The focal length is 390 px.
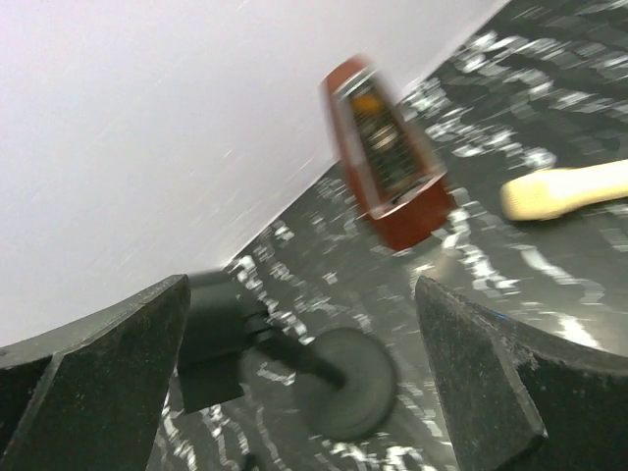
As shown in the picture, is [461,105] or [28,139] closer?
[28,139]

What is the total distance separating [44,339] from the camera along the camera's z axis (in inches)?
3.33

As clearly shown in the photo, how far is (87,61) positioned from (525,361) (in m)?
0.38

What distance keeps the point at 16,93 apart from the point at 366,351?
39.1cm

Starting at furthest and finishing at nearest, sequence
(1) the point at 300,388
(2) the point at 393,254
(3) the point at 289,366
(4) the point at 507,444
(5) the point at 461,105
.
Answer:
(5) the point at 461,105, (2) the point at 393,254, (1) the point at 300,388, (3) the point at 289,366, (4) the point at 507,444

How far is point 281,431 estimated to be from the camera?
0.40 m

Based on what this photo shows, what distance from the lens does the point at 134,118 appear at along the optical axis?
37.2cm

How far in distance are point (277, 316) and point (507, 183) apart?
303mm

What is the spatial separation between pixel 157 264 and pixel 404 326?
307 millimetres

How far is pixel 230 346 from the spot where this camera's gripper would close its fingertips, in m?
0.08

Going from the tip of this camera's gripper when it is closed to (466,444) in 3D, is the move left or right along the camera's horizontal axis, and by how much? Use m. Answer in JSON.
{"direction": "right", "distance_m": 0.045}

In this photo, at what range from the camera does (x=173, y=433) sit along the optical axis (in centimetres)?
44.8

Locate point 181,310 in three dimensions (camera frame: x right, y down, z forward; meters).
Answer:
(-0.046, 0.026, 0.140)

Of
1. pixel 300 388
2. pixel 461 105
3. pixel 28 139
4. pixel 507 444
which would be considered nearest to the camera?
pixel 507 444

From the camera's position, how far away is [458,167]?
457 mm

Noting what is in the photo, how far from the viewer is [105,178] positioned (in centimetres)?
38.9

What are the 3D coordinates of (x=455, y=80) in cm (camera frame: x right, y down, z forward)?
(20.4, -21.6, 52.2)

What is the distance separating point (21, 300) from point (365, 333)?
0.37 metres

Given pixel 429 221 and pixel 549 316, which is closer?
pixel 549 316

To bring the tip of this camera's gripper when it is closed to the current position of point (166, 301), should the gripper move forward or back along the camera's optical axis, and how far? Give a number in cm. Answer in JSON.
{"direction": "back", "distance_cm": 2.5}

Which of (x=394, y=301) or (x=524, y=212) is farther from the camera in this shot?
(x=394, y=301)

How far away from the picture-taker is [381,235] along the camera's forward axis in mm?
432

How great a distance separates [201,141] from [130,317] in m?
0.36

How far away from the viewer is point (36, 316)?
430 millimetres

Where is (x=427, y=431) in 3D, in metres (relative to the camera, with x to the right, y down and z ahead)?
(0.108, 0.173, 0.342)

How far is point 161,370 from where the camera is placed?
12.1 centimetres

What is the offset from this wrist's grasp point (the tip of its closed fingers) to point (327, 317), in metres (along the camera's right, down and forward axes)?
(0.025, 0.071, 0.287)
